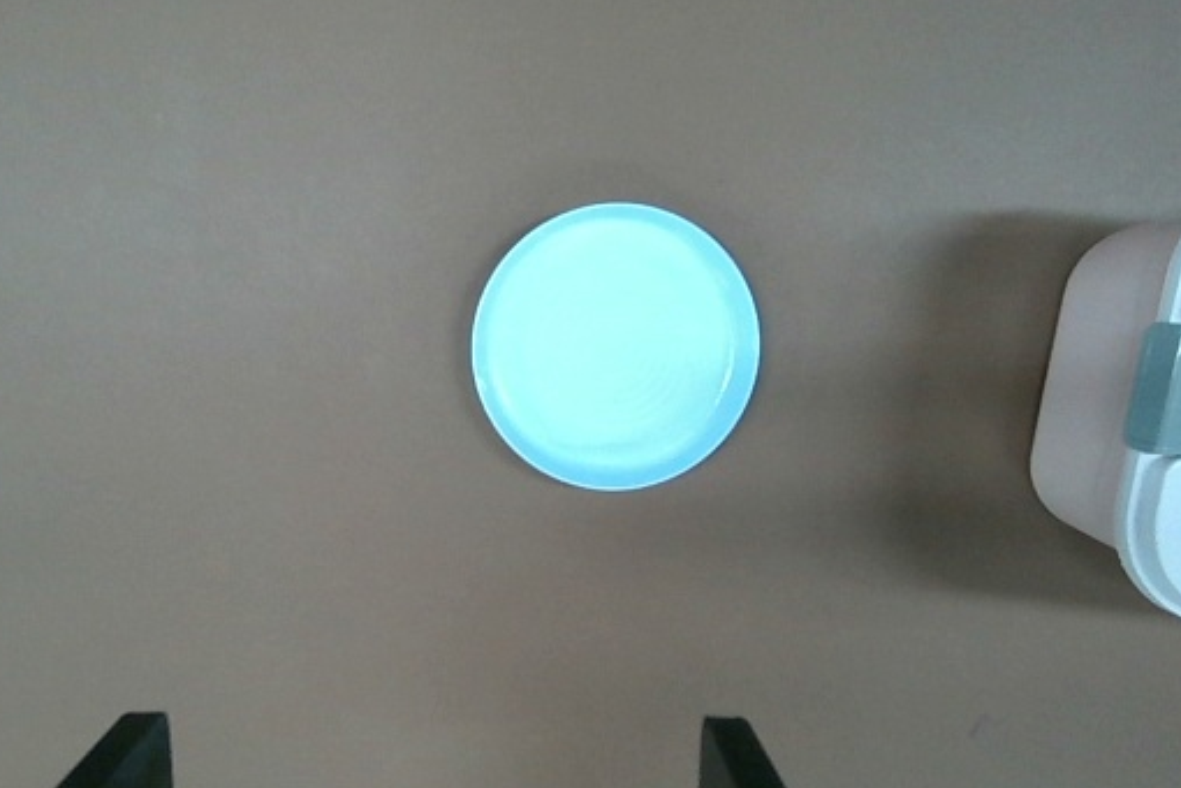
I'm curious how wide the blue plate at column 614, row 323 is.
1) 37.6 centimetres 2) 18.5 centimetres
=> 2)
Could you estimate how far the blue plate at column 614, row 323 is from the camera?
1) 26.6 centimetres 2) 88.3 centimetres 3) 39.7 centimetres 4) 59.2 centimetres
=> 4)
